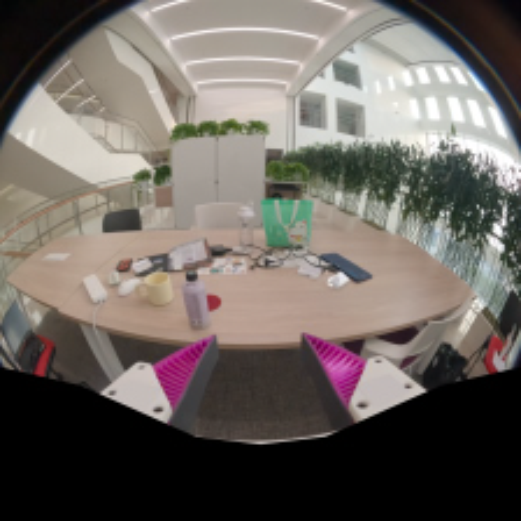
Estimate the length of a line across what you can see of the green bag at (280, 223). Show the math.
Actual size ~ 25.0 cm
Opposite edges: (263, 223), (310, 223)
Apparent size = 310 - 263 = 47 px
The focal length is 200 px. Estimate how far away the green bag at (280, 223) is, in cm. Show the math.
Distance from the camera = focal length * actual size / apparent size = 200 * 25.0 / 47 = 106.4 cm
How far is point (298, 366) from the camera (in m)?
1.53
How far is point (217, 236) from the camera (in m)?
1.28
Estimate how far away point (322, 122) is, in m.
5.43
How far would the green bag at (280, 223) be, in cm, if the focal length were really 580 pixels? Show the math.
Distance from the camera = focal length * actual size / apparent size = 580 * 25.0 / 47 = 308.5 cm
